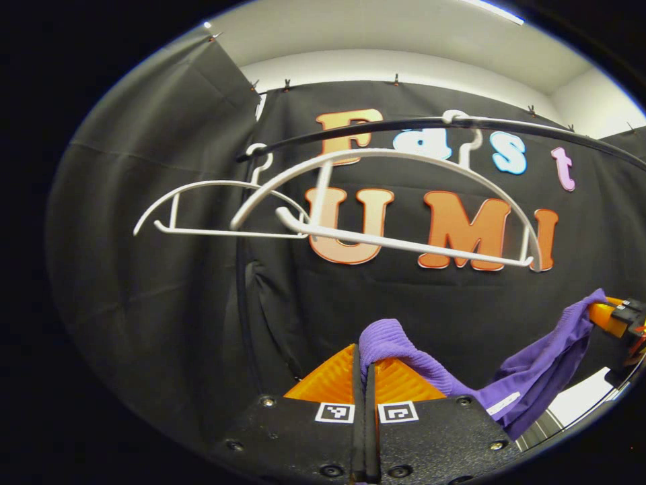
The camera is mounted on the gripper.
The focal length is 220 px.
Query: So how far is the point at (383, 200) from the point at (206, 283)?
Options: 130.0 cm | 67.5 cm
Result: 67.5 cm
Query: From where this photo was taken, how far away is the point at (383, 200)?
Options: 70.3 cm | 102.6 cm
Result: 70.3 cm
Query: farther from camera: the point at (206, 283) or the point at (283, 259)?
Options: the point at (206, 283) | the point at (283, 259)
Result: the point at (283, 259)
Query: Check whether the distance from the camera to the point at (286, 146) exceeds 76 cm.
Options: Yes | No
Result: No
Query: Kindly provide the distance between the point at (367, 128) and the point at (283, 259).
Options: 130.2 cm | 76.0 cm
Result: 76.0 cm
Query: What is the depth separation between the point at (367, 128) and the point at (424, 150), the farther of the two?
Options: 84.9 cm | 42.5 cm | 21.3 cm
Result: 42.5 cm
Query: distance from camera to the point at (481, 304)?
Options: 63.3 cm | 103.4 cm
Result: 63.3 cm
